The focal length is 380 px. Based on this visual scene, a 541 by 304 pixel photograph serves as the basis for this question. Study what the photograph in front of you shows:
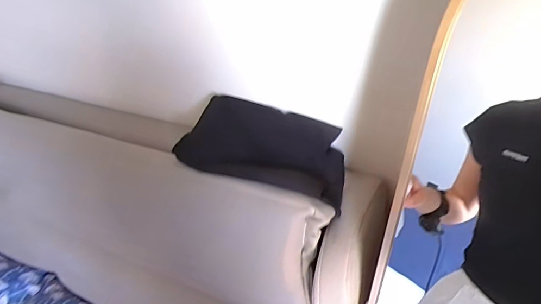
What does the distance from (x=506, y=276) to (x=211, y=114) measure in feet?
2.055

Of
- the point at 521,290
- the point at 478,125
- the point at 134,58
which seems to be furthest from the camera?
the point at 134,58

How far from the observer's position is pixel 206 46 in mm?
1171

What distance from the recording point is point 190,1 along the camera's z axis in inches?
43.06

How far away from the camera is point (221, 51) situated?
116.9 centimetres

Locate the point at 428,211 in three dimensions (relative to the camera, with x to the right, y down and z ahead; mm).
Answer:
(338, 128, 807)

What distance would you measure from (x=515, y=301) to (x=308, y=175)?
463mm

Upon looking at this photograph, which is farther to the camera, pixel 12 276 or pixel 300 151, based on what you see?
pixel 12 276

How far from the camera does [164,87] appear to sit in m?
1.141

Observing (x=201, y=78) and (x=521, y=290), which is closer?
(x=521, y=290)

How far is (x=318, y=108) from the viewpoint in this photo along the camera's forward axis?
1417 millimetres

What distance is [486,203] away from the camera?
763 mm

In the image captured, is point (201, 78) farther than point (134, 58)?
Yes

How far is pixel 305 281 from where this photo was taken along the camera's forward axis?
1.957ft

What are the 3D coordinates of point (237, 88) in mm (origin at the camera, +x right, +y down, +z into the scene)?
(-112, -213, 1269)

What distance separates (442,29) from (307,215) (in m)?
0.298

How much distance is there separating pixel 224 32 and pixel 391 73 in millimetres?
763

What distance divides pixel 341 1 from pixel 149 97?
2.226ft

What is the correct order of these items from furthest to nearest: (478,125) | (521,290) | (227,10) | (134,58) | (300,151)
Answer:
(227,10) > (134,58) > (478,125) > (521,290) > (300,151)

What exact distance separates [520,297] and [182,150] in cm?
66.3

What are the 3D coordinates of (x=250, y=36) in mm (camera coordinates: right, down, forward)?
(-63, -369, 1199)

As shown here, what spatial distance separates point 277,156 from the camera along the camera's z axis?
63.7 centimetres

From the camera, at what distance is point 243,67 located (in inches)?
48.96
